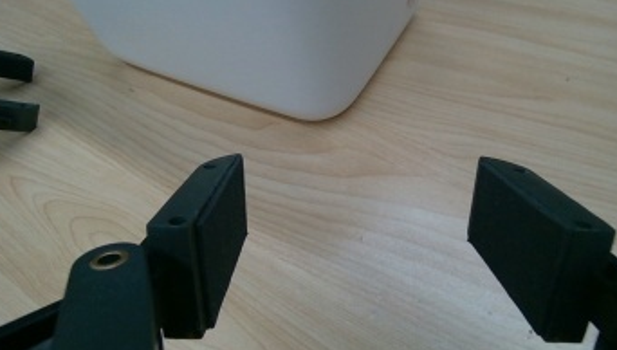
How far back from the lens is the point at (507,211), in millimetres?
86
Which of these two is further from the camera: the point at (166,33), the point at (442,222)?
point at (166,33)
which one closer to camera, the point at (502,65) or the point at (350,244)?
point at (350,244)
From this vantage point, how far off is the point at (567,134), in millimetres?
237
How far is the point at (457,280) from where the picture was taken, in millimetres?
197
